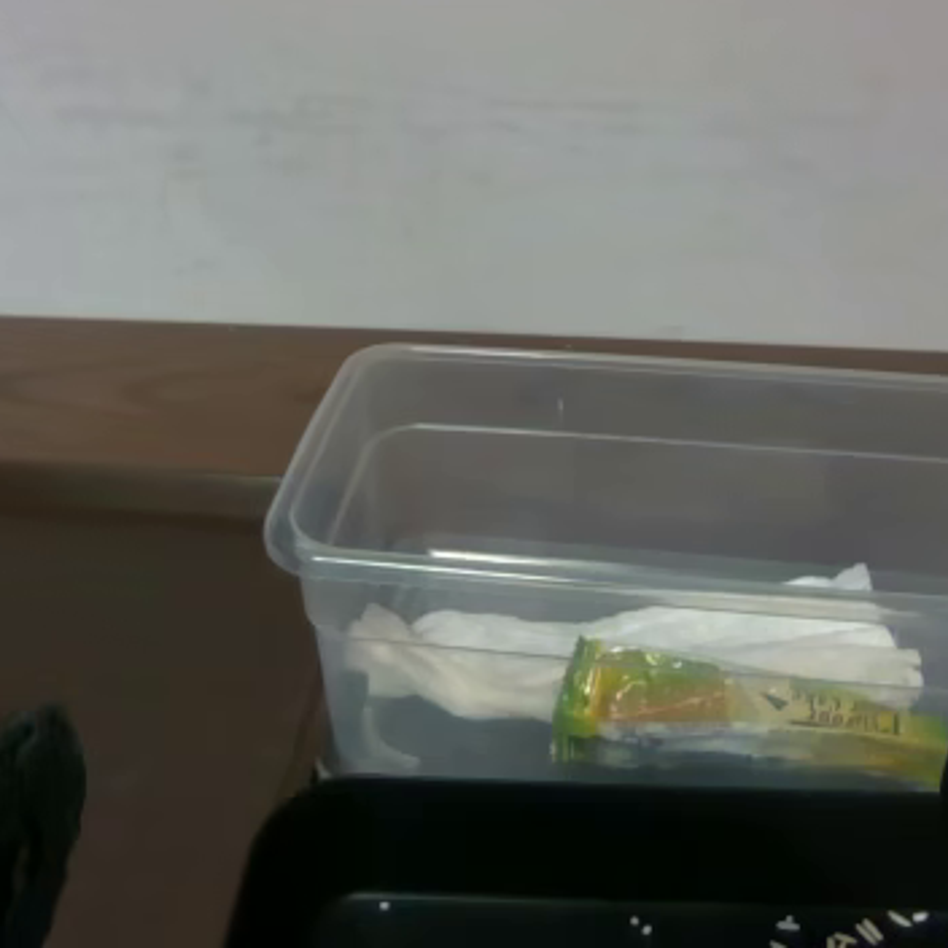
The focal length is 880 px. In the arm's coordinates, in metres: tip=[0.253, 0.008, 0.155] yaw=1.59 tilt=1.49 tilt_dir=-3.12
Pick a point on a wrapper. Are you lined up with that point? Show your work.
Wrapper: at (728, 706)
Spot straight below the gripper: below the picture
Gap right in the picture ≈ 0.070 m
Gap up in the picture ≈ 0.140 m
Picture right, in the arm's axes = (cos(yaw), sin(yaw)) = (cos(1.59), sin(1.59)) = (-0.019, 1.000)
Picture up, in the arm's axes = (-sin(yaw), cos(yaw)) = (-1.000, -0.019)
Move = gap right · picture right + gap up · picture up = 0.070 · (-0.019, 1.000) + 0.140 · (-1.000, -0.019) = (-0.141, 0.067) m
Target = tip + move = (0.253, 0.008) + (-0.141, 0.067) = (0.112, 0.075) m
Distance to move = √((-0.141)² + 0.067²) = 0.156 m
Lined up (within 0.02 m)? 0.156 ≥ 0.02, so no
